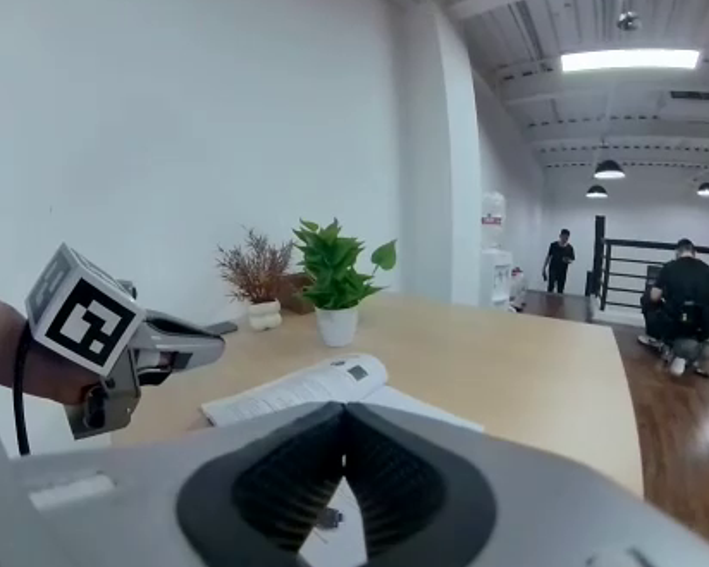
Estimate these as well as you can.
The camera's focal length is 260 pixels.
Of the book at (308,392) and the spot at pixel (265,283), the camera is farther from the spot at pixel (265,283).
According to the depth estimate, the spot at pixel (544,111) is 326 cm from the camera.
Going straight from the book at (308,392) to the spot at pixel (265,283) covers 41 cm.
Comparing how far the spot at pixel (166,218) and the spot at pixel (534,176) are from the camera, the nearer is the spot at pixel (166,218).
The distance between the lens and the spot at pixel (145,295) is 63 cm.
